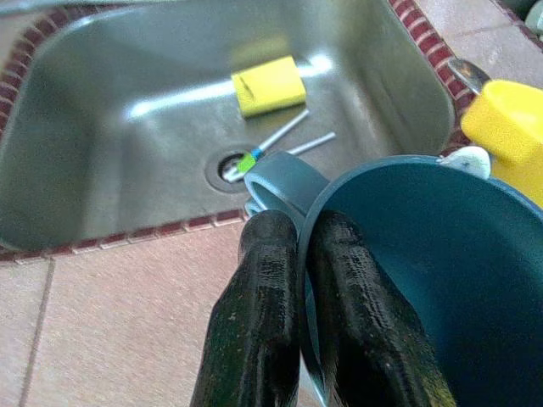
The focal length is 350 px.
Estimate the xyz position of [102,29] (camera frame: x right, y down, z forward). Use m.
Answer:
(-0.212, -0.213, 0.416)

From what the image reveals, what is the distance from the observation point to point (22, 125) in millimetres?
338

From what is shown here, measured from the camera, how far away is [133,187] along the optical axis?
0.454 meters

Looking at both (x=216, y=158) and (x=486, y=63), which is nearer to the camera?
(x=486, y=63)

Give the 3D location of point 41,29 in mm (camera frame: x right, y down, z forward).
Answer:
(-271, -201, 393)

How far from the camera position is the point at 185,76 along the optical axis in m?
0.494

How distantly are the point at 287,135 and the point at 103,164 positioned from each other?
0.824ft

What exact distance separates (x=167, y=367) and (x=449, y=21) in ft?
1.165

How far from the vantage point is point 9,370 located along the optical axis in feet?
0.632

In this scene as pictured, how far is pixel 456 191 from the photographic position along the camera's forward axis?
0.088 meters

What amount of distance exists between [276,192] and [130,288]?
0.510 ft

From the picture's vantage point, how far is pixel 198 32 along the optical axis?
1.449 feet

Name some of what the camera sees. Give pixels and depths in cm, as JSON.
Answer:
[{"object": "yellow sponge", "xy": [269, 83], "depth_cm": 48.3}]

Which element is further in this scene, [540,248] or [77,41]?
[77,41]

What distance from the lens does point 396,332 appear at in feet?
0.172

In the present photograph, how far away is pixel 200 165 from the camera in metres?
0.468

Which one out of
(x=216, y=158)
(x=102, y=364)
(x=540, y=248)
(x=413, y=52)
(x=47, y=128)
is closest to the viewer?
(x=540, y=248)

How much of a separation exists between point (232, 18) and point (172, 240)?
33.5cm
